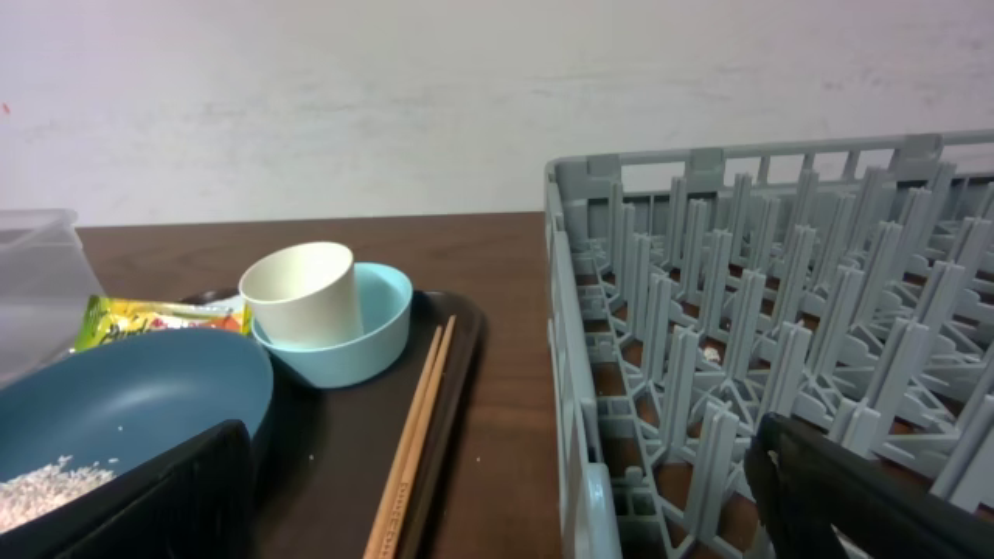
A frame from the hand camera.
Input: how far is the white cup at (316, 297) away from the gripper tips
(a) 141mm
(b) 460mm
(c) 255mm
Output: (c) 255mm
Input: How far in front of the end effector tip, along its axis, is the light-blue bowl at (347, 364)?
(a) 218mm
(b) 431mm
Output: (a) 218mm
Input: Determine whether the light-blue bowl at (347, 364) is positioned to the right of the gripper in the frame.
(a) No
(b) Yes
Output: (a) No
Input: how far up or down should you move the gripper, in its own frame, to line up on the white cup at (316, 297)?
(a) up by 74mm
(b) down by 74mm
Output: (b) down by 74mm
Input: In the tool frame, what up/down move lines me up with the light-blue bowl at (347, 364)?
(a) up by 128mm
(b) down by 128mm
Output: (b) down by 128mm
